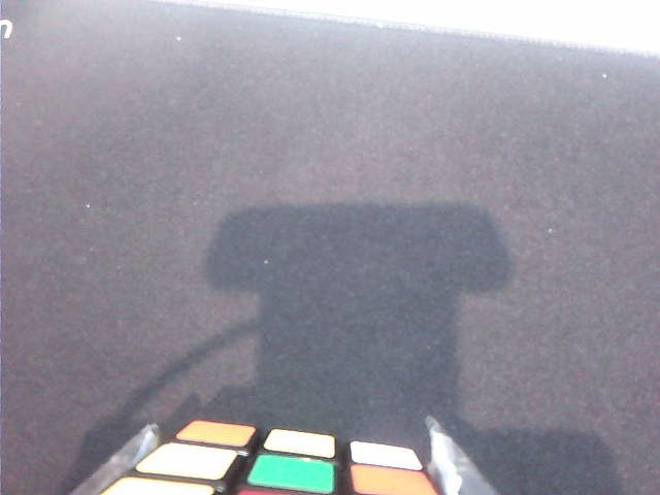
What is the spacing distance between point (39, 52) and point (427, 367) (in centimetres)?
16.0

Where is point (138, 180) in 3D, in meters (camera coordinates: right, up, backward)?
(-0.060, 0.020, -0.143)

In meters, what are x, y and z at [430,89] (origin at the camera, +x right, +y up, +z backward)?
(0.029, 0.048, -0.143)

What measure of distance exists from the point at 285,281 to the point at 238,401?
35mm

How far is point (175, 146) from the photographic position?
14.5cm

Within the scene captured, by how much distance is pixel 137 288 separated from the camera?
135mm

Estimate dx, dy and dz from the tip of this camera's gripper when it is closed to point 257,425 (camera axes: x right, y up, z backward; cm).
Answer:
(-1.2, -1.0, -2.9)

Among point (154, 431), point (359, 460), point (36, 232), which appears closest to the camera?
point (359, 460)

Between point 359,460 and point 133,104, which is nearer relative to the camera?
point 359,460

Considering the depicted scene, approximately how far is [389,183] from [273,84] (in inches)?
1.92

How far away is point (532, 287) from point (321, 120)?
78mm

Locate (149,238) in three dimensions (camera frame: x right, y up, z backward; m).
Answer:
(-0.055, 0.002, -0.139)

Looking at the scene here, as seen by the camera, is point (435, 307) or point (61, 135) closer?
point (435, 307)

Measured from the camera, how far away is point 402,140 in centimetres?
14.0

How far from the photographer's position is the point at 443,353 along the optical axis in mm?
126

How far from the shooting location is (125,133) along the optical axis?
0.483 ft

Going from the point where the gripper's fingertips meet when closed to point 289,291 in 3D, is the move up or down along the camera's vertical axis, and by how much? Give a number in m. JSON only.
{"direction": "up", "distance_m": 0.024}

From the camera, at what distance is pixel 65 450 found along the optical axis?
0.416 feet

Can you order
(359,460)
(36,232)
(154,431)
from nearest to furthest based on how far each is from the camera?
(359,460) < (154,431) < (36,232)

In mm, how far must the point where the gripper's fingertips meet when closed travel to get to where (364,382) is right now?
34

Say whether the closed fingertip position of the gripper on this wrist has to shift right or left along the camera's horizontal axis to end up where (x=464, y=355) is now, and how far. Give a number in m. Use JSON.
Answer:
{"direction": "right", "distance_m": 0.043}

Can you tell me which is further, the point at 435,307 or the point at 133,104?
the point at 133,104

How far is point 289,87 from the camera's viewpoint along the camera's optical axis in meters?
0.147

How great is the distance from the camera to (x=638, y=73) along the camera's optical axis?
5.49 inches

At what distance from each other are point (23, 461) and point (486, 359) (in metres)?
0.128

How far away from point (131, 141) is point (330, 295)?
79 millimetres

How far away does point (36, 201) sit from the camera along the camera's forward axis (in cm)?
14.4
